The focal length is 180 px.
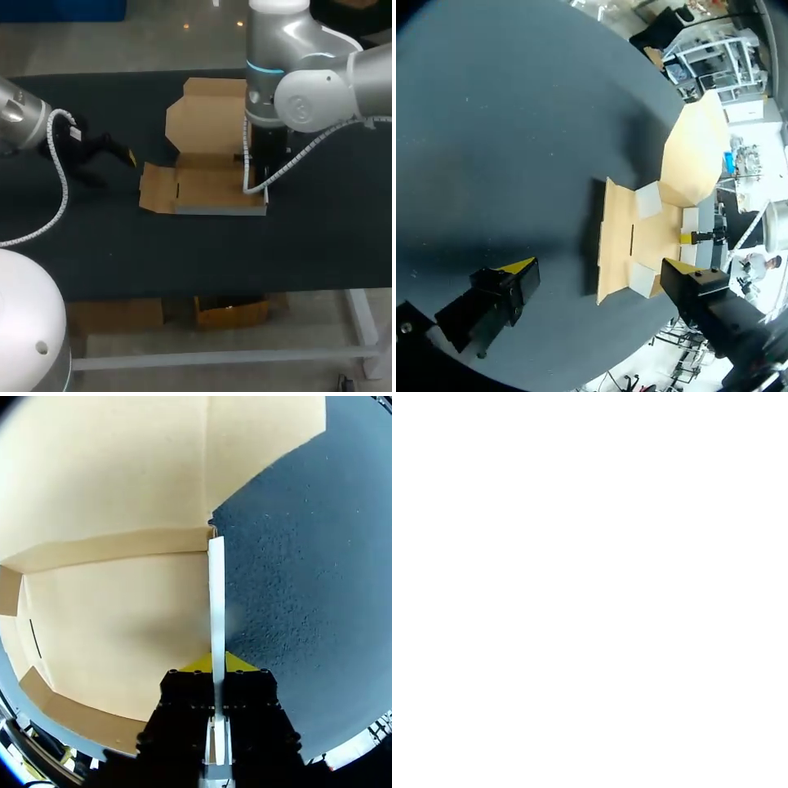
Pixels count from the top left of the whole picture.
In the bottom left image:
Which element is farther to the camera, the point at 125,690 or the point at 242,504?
the point at 125,690

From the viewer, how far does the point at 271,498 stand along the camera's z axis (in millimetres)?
90

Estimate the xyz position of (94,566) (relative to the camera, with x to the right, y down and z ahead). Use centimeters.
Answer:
(-7.2, -1.7, 10.8)

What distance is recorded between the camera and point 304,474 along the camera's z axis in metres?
0.084

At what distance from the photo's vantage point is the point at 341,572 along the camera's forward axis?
3.56 inches

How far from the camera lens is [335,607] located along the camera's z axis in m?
0.094

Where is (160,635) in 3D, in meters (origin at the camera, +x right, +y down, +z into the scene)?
(-0.023, 0.028, 0.109)

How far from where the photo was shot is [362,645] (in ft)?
0.313

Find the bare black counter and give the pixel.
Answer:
[326,559]

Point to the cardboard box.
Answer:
(119, 617)

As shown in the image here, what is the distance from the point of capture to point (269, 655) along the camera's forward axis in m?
0.104

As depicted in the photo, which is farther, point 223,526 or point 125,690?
point 125,690

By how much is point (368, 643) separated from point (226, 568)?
148 millimetres

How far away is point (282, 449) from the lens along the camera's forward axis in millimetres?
82

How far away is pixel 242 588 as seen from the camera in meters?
0.100

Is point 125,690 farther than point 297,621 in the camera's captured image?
Yes

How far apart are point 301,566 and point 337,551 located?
34 millimetres

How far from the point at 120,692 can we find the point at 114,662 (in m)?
0.031

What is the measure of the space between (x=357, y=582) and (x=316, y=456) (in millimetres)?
103
